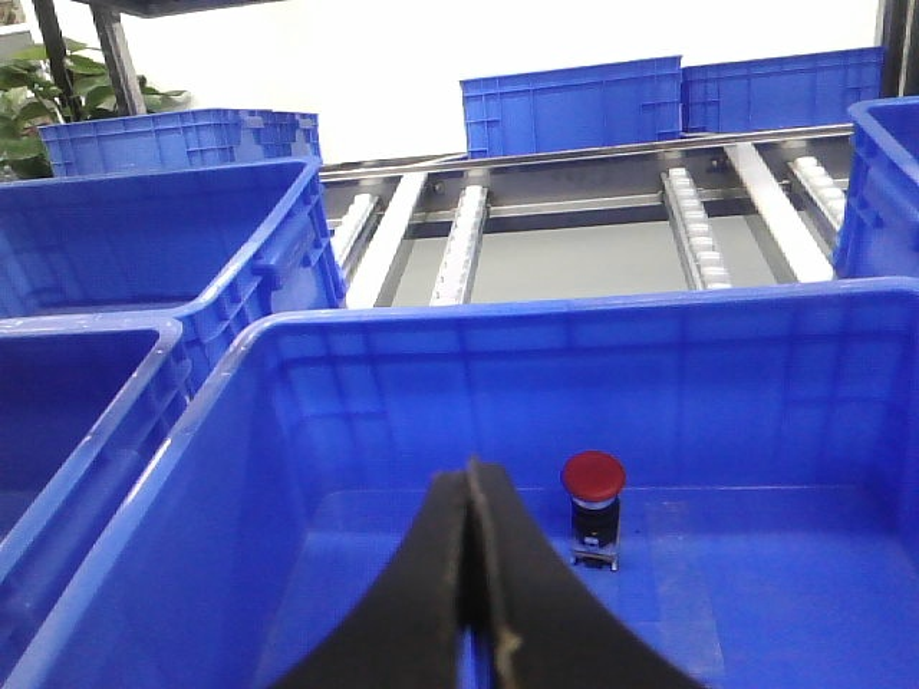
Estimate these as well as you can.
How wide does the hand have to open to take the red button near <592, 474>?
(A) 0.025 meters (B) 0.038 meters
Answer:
B
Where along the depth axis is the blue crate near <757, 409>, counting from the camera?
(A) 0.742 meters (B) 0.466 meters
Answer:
B
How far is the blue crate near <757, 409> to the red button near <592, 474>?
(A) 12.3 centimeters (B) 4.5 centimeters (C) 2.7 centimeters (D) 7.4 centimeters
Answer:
A
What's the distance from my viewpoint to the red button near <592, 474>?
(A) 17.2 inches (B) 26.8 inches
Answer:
A
